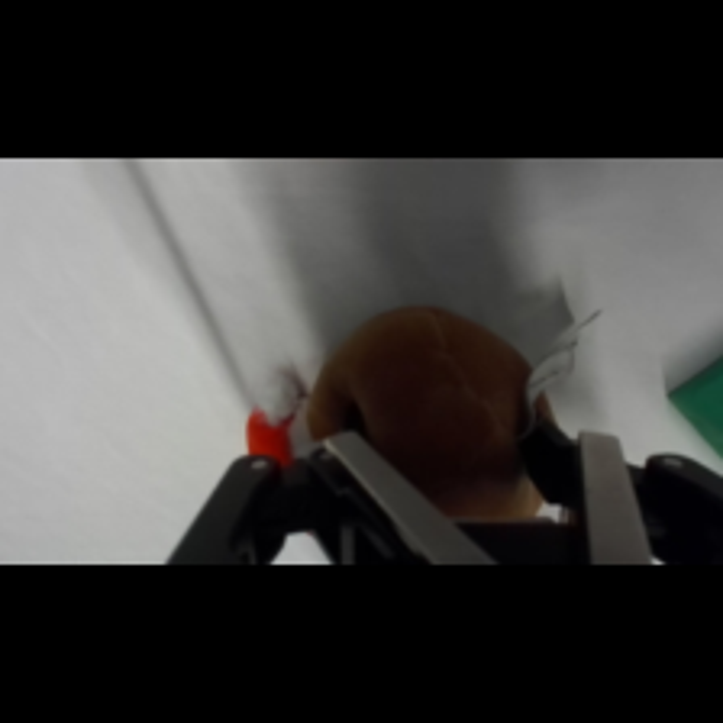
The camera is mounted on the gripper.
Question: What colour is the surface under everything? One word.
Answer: White

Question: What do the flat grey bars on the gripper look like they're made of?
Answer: They look like metal.

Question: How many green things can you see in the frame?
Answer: There is one, at the right edge.

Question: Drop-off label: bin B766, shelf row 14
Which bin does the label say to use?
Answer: Bin B766

Question: Estimate how far from the lens the spot at (427, 398) is. Give it in inches. Return JSON.
Answer: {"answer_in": 4.8}

Question: Between the spot at (427, 398) and pixel (456, 208), how far is it? Give it in inches. Return JSON.
Answer: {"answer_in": 3.4}

Question: Depth of pixel (321, 350) from the viewer? Give it in inches. Return JSON.
Answer: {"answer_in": 7.3}

